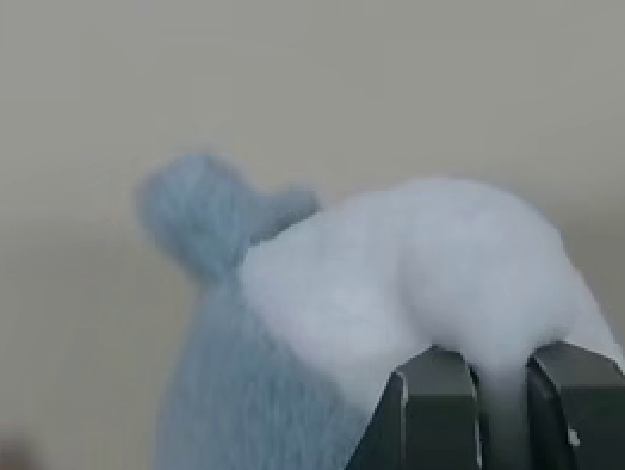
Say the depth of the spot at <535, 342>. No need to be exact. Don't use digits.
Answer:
Nine centimetres
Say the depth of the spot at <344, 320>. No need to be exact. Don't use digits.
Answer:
Ten centimetres
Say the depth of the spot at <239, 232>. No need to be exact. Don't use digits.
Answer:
Twelve centimetres
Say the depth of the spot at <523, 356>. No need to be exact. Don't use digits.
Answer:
Nine centimetres
